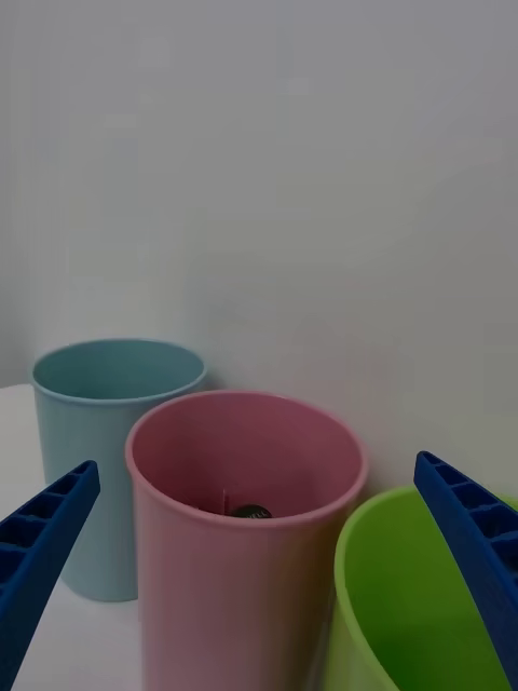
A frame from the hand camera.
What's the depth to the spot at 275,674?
269 millimetres
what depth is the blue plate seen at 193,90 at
no blue plate visible
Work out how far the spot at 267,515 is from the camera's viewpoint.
375 millimetres
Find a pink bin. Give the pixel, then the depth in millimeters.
247,509, 385 millimetres
